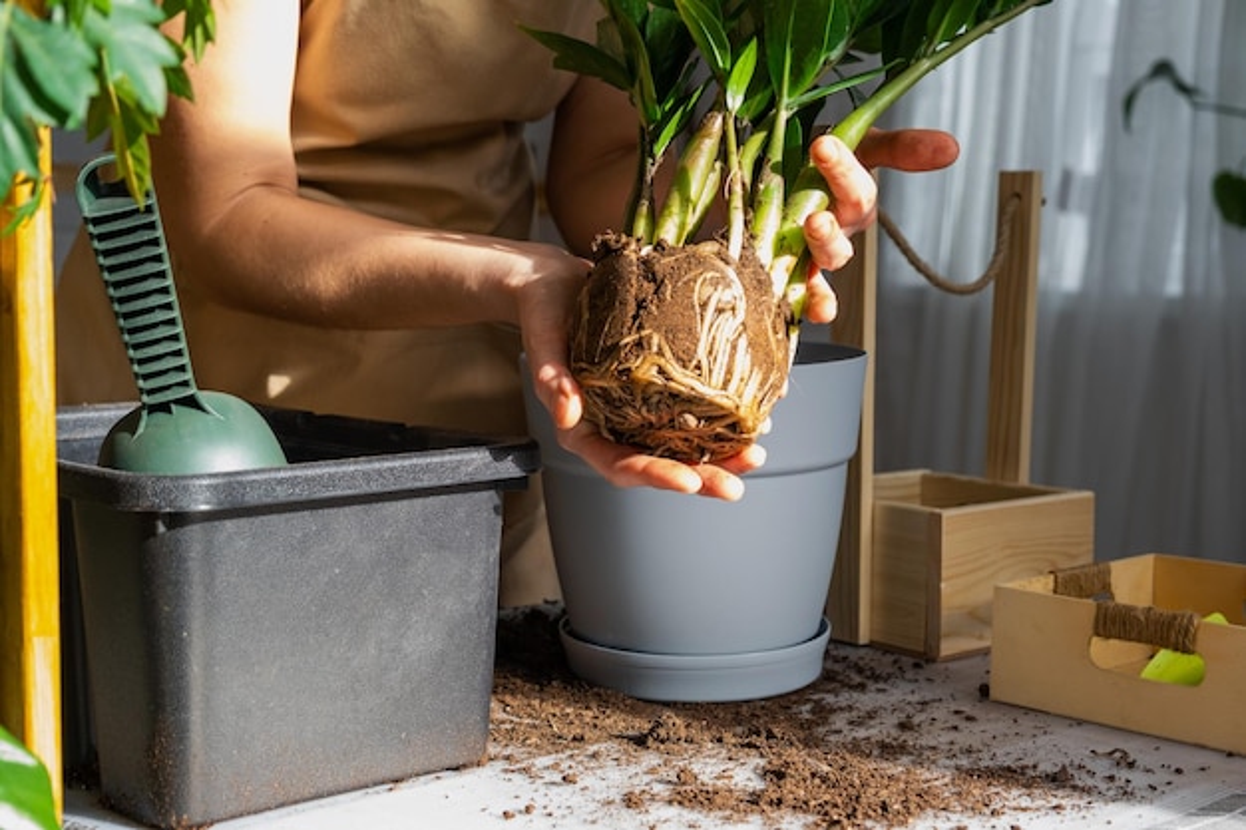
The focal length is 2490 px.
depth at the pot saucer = 5 ft
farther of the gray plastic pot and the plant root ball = the gray plastic pot
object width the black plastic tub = 1 ft
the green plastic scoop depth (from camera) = 5 ft
